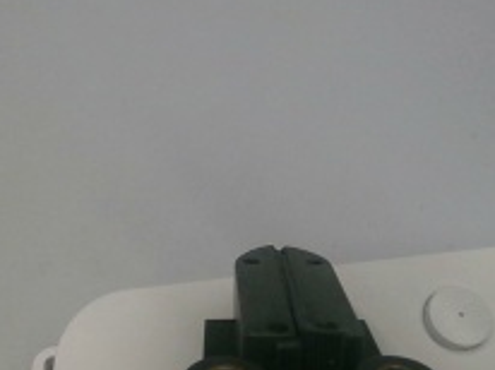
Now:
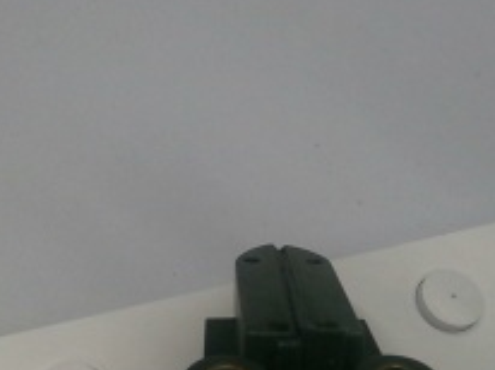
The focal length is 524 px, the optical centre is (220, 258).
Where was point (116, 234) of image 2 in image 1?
[279, 202]
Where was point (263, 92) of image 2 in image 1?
[420, 80]
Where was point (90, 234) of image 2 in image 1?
[255, 200]
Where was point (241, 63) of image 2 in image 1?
[399, 50]
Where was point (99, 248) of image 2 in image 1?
[264, 214]
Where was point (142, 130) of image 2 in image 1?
[303, 108]
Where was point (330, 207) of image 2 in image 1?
[486, 198]
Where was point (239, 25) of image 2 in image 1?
[396, 12]
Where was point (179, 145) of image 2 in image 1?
[338, 125]
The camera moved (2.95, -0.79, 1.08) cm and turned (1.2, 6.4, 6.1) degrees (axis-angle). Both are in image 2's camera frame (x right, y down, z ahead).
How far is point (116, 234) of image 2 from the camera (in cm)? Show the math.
Same point in image 1: (279, 202)
Lens distortion: small
Without the rotation = (279, 202) rotated by (-1.2, -6.4, -6.1) degrees = (215, 211)
Disparity in x = 215 - 116 = 99 px
Pixels from centre = 215 - 220 = -5 px
Depth = (focal length * move right - pixels from centre * move ahead) / disparity = (524 * 2.95 - (-5) * 1.08) / 99 = (1545.8 - (-5.4)) / 99 = 1551.2 / 99 = 15.7 cm
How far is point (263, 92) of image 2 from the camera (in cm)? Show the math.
Same point in image 1: (420, 80)
Lens distortion: small
Without the rotation = (420, 80) rotated by (-1.2, -6.4, -6.1) degrees = (336, 81)
Disparity in x = 336 - 263 = 73 px
Pixels from centre = 336 - 220 = 116 px
Depth = (focal length * move right - pixels from centre * move ahead) / disparity = (524 * 2.95 - 116 * 1.08) / 73 = (1545.8 - 125.28) / 73 = 1420.52 / 73 = 19.5 cm
